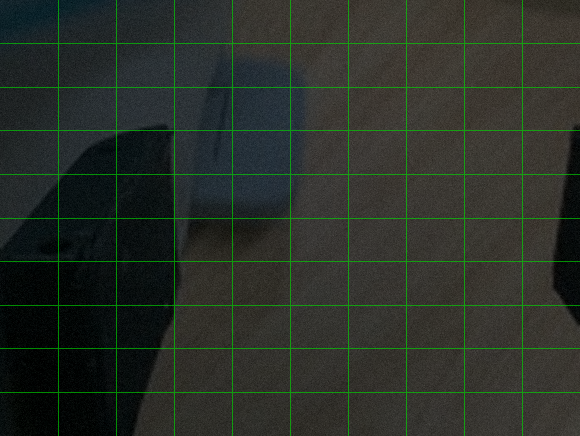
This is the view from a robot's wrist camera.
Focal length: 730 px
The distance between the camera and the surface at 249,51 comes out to 320 mm.
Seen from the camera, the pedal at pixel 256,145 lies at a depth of 245 mm.
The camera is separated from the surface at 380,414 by 224 mm.
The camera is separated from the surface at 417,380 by 232 mm.
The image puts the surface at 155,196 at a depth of 103 mm.
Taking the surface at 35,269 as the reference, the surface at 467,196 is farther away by 206 mm.
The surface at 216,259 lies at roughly 252 mm from the camera.
